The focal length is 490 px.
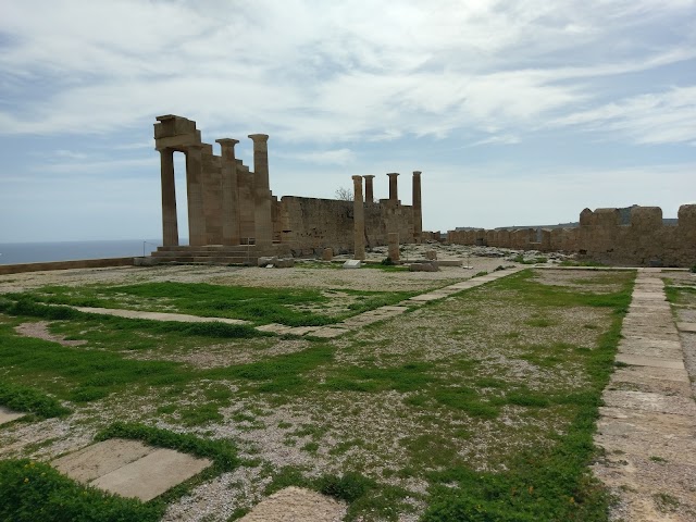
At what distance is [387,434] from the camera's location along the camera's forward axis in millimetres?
3682

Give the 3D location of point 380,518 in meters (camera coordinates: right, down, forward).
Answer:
(0.17, 1.39, 2.65)

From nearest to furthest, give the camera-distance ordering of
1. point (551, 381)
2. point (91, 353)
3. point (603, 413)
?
point (603, 413)
point (551, 381)
point (91, 353)

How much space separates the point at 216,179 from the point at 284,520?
25.0 metres

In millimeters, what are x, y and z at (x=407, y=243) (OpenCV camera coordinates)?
(4717, -1428, 39094)

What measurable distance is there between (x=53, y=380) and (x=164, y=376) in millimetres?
1166

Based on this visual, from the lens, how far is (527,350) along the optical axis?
5992 millimetres

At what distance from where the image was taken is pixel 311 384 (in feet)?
15.9

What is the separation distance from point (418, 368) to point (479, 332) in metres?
2.13

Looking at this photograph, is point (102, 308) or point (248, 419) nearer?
point (248, 419)

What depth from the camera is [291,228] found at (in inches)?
1103

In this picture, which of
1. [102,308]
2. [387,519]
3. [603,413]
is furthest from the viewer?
[102,308]

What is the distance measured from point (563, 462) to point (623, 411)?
1.25 meters

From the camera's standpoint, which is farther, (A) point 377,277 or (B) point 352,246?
(B) point 352,246

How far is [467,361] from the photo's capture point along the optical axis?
5.54 m

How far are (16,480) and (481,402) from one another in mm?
3358

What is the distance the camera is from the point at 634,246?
18.5 meters

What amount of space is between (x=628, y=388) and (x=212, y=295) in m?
8.59

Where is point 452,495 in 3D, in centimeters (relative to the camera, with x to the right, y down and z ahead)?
(59, 133, 278)

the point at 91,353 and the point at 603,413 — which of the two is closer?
the point at 603,413

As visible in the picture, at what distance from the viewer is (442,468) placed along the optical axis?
10.4ft

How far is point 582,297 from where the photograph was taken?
34.0 feet

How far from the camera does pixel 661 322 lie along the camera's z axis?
7.41 meters
